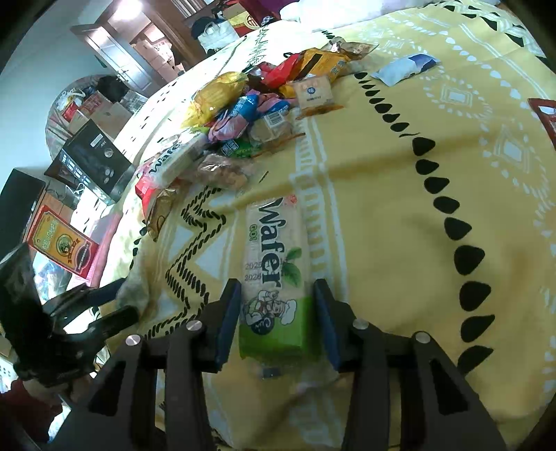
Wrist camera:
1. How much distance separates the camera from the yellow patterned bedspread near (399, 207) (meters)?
0.114 m
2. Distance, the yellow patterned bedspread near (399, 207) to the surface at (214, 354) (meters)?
0.123 m
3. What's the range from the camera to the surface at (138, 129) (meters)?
0.641 m
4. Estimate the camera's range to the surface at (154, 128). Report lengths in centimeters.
48.9 cm
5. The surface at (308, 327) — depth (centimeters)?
9.6 cm
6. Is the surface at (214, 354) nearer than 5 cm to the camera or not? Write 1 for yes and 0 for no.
0
